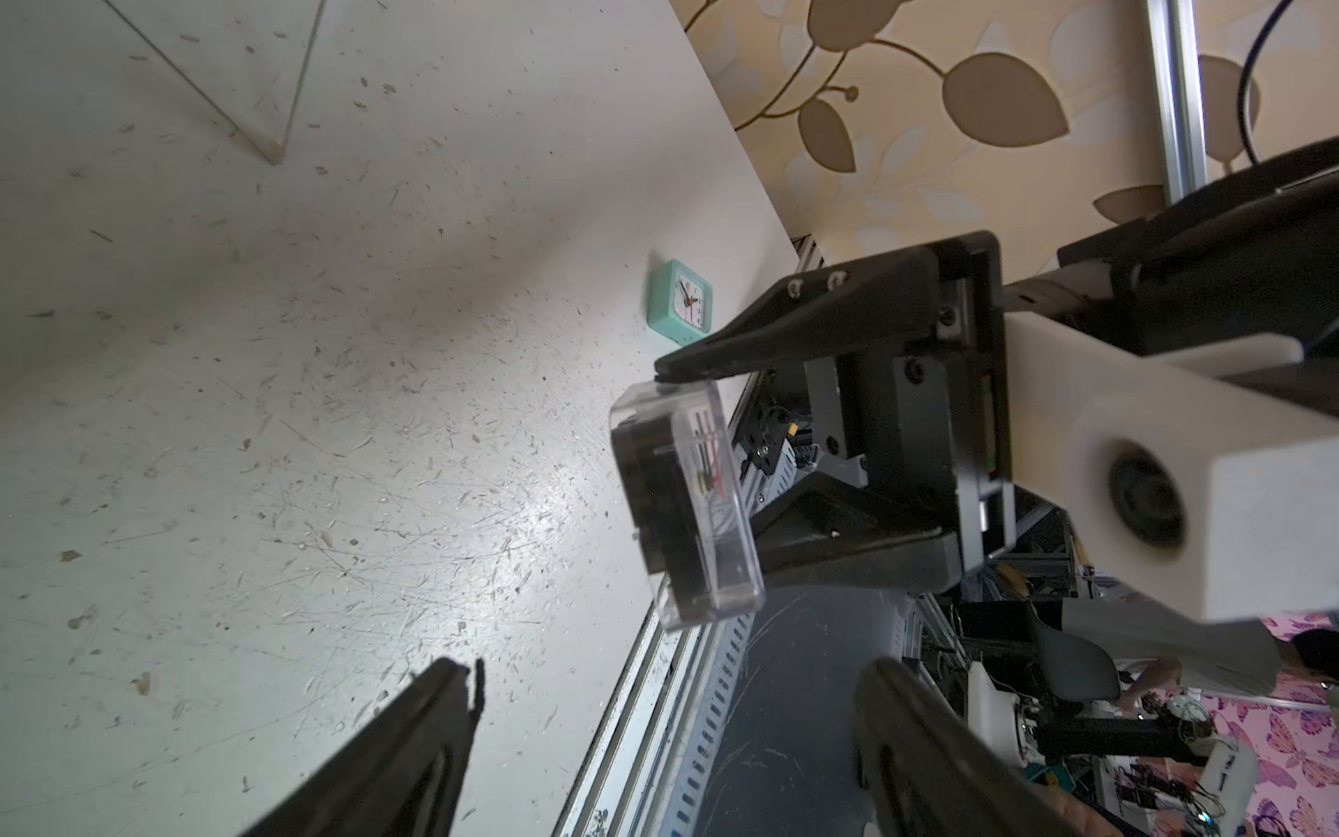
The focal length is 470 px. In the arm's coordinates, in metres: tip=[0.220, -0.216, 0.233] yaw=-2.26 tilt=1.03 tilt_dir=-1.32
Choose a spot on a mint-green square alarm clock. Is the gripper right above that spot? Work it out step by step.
Mint-green square alarm clock: at (681, 291)
Spot straight below the gripper: (372, 615)
Gap right in the image ≈ 0.203 m
Gap up in the image ≈ 0.253 m
Image right, in the arm's axes = (cos(yaw), sin(yaw)) = (cos(-2.26), sin(-2.26)) = (-0.636, -0.772)
Image up, in the arm's axes = (-sin(yaw), cos(yaw)) = (0.772, -0.636)
Move = gap right × image right + gap up × image up = 0.203 × (-0.636, -0.772) + 0.253 × (0.772, -0.636) = (0.066, -0.318) m
Target = tip + move = (0.220, -0.216) + (0.066, -0.318) = (0.286, -0.534) m
Distance to move = √(0.066² + (-0.318)²) = 0.325 m
Lined up (within 0.02 m)? 0.325 ≥ 0.02, so no
